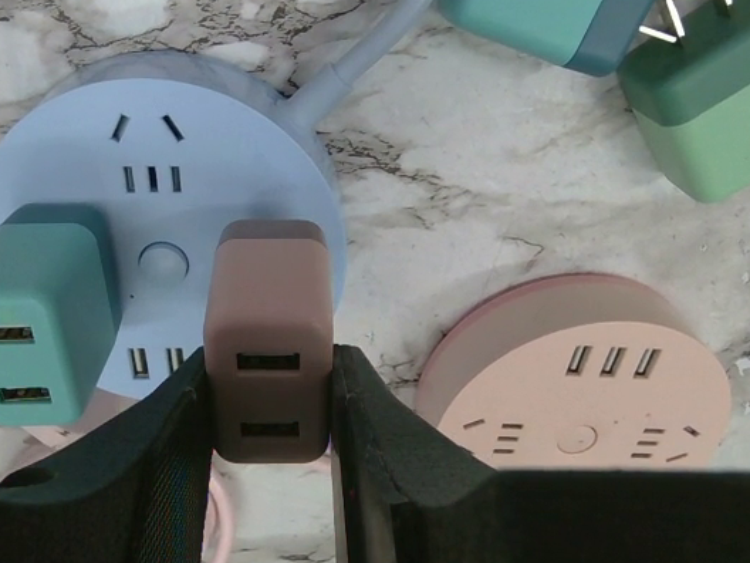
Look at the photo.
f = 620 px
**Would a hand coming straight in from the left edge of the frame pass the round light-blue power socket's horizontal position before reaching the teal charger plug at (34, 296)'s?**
no

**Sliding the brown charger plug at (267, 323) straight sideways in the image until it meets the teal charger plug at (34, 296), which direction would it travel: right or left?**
left

